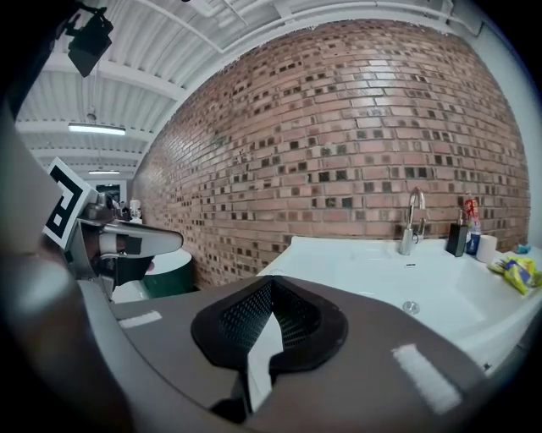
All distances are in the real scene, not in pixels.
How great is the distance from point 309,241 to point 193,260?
1.251 m

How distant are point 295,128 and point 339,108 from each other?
239mm

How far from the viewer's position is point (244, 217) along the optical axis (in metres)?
0.792

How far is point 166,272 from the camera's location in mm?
824

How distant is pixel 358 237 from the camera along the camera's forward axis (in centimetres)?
50.1

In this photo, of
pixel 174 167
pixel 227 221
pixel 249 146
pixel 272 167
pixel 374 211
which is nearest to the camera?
pixel 374 211

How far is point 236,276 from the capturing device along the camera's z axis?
0.891 m

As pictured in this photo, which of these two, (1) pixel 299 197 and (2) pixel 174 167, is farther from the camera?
(2) pixel 174 167

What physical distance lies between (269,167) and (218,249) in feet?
2.422

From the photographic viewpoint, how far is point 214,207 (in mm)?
926

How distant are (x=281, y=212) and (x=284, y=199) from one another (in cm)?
7.3

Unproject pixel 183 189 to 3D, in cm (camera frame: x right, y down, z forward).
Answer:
(-93.4, -26.7, 116.8)

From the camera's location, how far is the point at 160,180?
1565 mm

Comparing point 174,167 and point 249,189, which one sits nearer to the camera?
point 249,189

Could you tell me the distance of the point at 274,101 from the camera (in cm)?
61.8

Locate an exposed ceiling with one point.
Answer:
(160, 80)

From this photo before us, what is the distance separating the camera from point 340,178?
1.699 feet

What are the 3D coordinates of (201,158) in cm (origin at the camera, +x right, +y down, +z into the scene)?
(-61.0, -48.4, 97.1)
